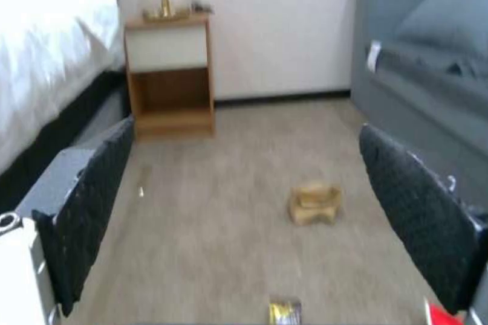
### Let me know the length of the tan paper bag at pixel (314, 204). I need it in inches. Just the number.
6.9

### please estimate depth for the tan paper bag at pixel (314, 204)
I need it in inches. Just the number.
37.8

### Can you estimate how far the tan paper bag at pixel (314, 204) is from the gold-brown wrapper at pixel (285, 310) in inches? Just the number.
13.3

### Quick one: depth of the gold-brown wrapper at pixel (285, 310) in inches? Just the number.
27.3

